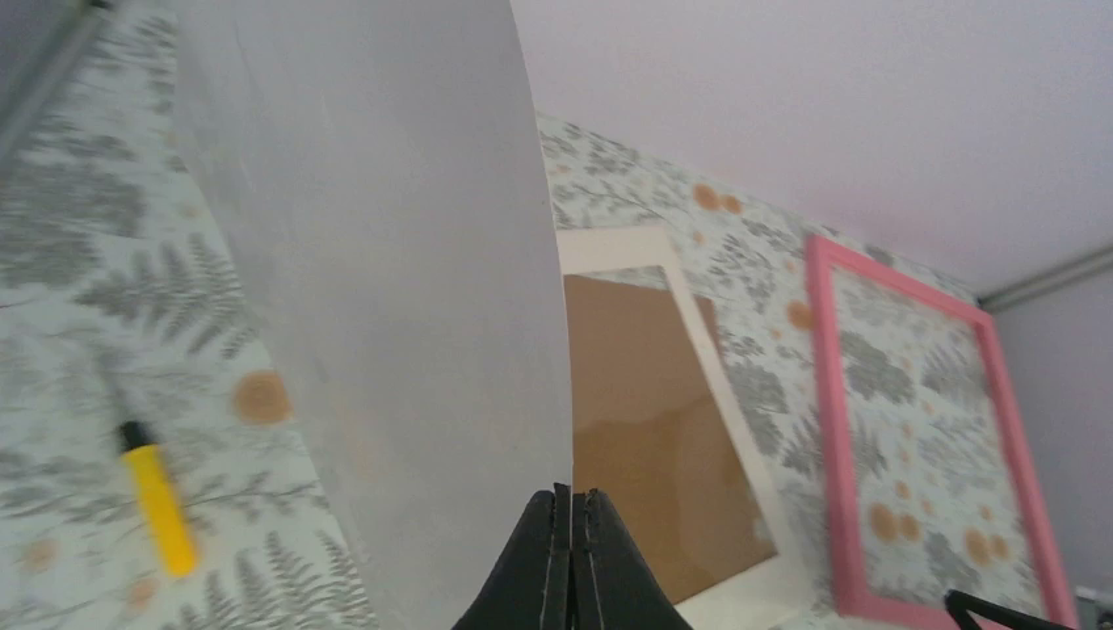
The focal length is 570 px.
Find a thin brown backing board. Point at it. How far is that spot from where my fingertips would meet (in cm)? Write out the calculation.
Where the fingertips would meet: at (570, 518), depth: about 9.5 cm
Thin brown backing board: at (655, 456), depth: about 51.1 cm
Ahead = object depth - fingertip depth = 51.1 - 9.5 = 41.6 cm
Right of the fingertips: about 8.5 cm
Down from the fingertips: about 9.4 cm
Distance = sqrt(ahead^2 + right^2 + down^2) = sqrt(41.6^2 + 8.5^2 + 9.4^2) = 43.5 cm
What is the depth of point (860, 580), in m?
0.539
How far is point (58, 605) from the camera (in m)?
0.317
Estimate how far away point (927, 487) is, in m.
0.645
